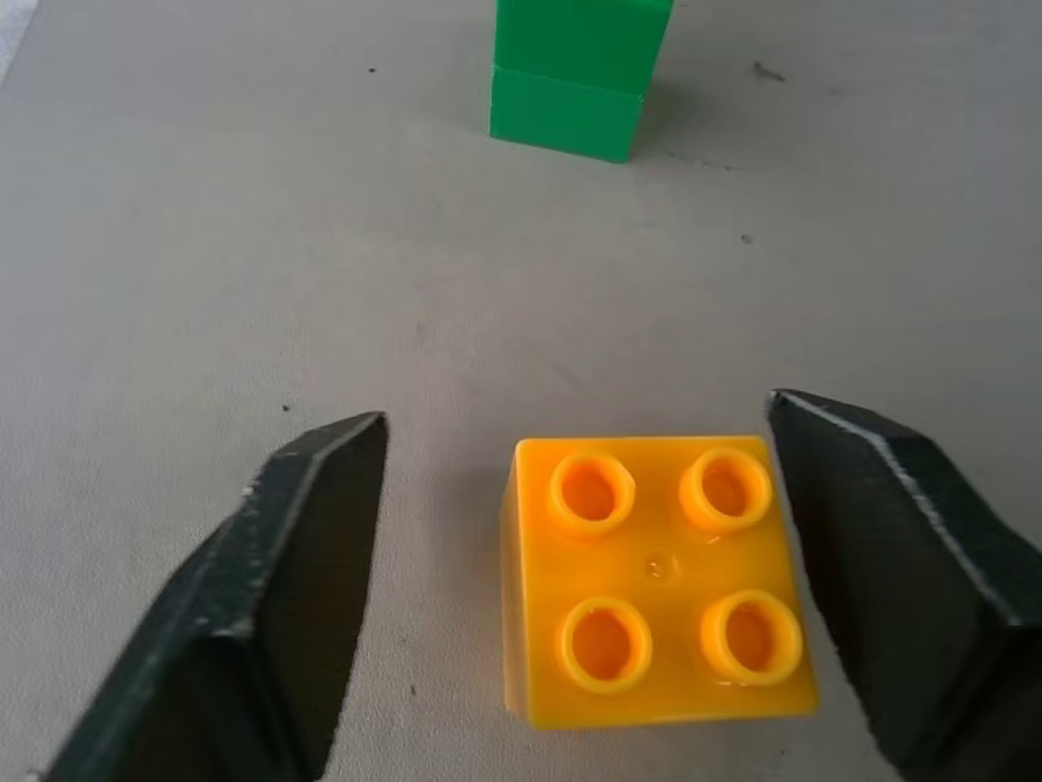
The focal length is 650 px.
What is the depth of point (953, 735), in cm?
6.4
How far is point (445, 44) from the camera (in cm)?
14.7
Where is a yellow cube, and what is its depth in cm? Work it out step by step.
Location: (653, 606)
Edge pixels: (653, 439), (662, 723)
Size in pixels = √((662 - 653)² + (723 - 439)²) = 284 px
True size ≈ 3.5 cm
Distance from the camera = focal length · true size / size in pixels = 650 · 3.5 / 284 = 8.0 cm
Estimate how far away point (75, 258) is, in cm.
11.8
